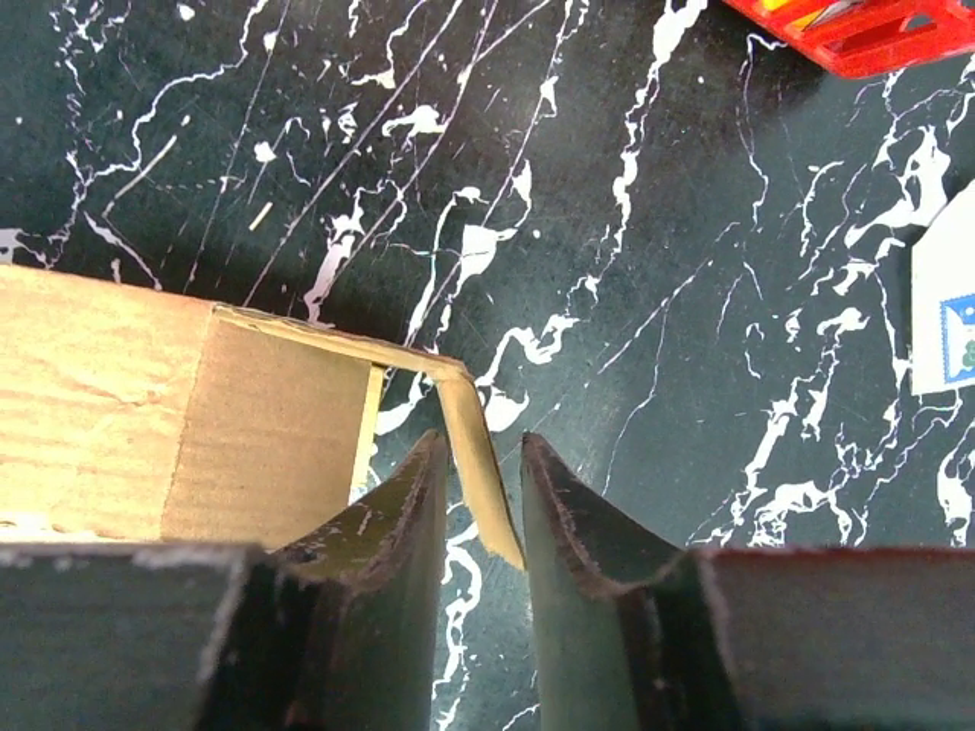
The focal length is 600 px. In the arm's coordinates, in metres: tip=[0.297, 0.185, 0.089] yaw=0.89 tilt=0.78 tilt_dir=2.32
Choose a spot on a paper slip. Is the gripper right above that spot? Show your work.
Paper slip: at (942, 258)
Going straight down, the gripper lands at: (460, 403)
Error right in the picture ≈ 0.202 m
Error up in the picture ≈ 0.056 m
Picture right, in the arm's axes = (cos(yaw), sin(yaw)) = (cos(0.89), sin(0.89)) = (0.629, 0.777)
Picture up, in the arm's axes = (-sin(yaw), cos(yaw)) = (-0.777, 0.629)
Move = error right × picture right + error up × picture up = 0.202 × (0.629, 0.777) + 0.056 × (-0.777, 0.629) = (0.084, 0.192) m
New position = tip + move = (0.297, 0.185) + (0.084, 0.192) = (0.381, 0.377) m
Length of the move = √(0.084² + 0.192²) = 0.210 m
Lined up (within 0.02 m)? 0.210 ≥ 0.02, so no
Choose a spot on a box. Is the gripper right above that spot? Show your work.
Box: at (168, 418)
Going straight down, the gripper lands at: (460, 403)
Error right in the picture ≈ -0.066 m
Error up in the picture ≈ 0.013 m, ignoring height (the point only appears below the landing spot because of the viewpoint)
Picture right, in the arm's axes = (cos(yaw), sin(yaw)) = (cos(0.89), sin(0.89)) = (0.629, 0.777)
Picture up, in the arm's axes = (-sin(yaw), cos(yaw)) = (-0.777, 0.629)
Move = error right × picture right + error up × picture up = -0.066 × (0.629, 0.777) + 0.013 × (-0.777, 0.629) = (-0.052, -0.043) m
New position = tip + move = (0.297, 0.185) + (-0.052, -0.043) = (0.245, 0.142) m
Length of the move = √((-0.052)² + (-0.043)²) = 0.067 m
Lined up (within 0.02 m)? 0.067 ≥ 0.02, so no
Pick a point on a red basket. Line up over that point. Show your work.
Red basket: at (858, 38)
Going straight down, the gripper lands at: (460, 403)
Error right in the picture ≈ 0.131 m
Error up in the picture ≈ 0.124 m
Picture right, in the arm's axes = (cos(yaw), sin(yaw)) = (cos(0.89), sin(0.89)) = (0.629, 0.777)
Picture up, in the arm's axes = (-sin(yaw), cos(yaw)) = (-0.777, 0.629)
Move = error right × picture right + error up × picture up = 0.131 × (0.629, 0.777) + 0.124 × (-0.777, 0.629) = (-0.014, 0.180) m
New position = tip + move = (0.297, 0.185) + (-0.014, 0.180) = (0.283, 0.365) m
Length of the move = √((-0.014)² + 0.180²) = 0.181 m
Lined up already (within 0.02 m)? 0.181 ≥ 0.02, so no
